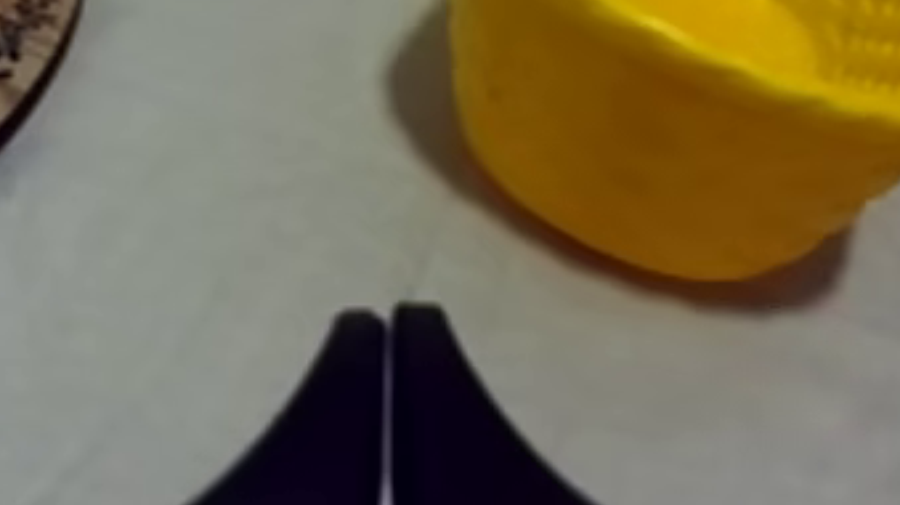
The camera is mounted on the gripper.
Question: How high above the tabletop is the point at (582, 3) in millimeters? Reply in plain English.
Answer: Its height is 103 millimetres.

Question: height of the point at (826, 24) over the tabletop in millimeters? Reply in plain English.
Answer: It's 17 millimetres up.

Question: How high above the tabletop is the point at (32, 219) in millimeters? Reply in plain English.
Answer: Its height is 0 millimetres.

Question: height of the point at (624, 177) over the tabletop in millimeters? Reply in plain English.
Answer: Its height is 48 millimetres.

